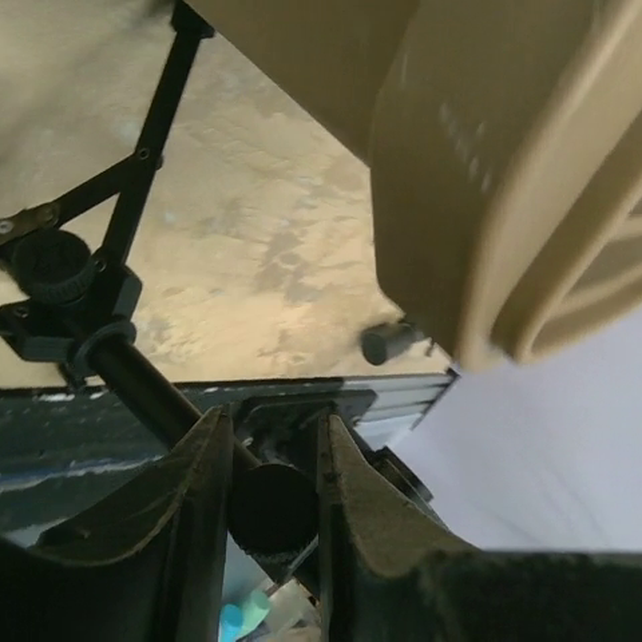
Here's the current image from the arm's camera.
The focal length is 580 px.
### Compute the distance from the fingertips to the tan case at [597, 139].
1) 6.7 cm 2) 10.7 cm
2

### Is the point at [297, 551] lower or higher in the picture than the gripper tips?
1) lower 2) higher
1

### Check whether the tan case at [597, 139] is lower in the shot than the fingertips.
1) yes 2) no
2

